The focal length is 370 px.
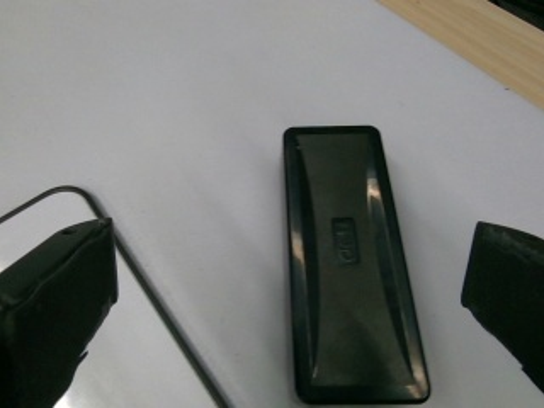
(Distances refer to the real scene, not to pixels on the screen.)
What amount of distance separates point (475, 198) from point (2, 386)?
211mm

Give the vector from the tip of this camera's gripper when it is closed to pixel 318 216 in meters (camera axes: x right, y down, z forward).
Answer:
(0.018, -0.001, 0.053)

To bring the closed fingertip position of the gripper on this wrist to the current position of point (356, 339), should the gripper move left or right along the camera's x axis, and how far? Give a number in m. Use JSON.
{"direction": "right", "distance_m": 0.030}

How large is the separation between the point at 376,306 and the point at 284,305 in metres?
0.043

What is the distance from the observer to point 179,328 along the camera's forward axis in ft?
0.542

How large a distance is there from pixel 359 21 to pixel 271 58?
0.072 metres

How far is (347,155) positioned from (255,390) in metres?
0.114

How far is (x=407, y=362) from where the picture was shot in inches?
5.50

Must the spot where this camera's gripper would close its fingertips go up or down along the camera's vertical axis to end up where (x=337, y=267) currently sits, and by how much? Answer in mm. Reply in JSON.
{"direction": "down", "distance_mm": 20}

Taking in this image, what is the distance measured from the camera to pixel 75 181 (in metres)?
0.203

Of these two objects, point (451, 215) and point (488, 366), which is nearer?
point (488, 366)

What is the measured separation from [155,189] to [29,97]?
119mm

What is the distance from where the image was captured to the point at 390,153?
0.213m

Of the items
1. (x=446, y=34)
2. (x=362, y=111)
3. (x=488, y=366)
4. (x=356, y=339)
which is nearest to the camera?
(x=356, y=339)

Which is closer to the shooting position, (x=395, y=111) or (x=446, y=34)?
(x=395, y=111)

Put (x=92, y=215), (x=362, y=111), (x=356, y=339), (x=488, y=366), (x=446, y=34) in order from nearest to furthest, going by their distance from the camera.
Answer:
(x=356, y=339), (x=488, y=366), (x=92, y=215), (x=362, y=111), (x=446, y=34)

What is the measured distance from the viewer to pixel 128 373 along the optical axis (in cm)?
15.5

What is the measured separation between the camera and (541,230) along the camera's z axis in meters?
0.194

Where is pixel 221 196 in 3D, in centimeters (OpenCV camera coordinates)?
(-2.7, -0.4, 19.7)

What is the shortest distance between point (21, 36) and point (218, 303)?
25.1cm

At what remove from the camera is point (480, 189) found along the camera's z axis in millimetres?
203

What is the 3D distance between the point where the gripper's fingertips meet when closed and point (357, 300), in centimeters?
5.8

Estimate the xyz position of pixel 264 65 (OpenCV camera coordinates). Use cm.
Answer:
(-0.5, -9.1, 24.2)

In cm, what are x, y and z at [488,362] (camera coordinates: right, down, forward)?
(9.3, 6.8, 16.4)

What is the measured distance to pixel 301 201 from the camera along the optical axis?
0.169 m

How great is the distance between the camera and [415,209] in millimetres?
197
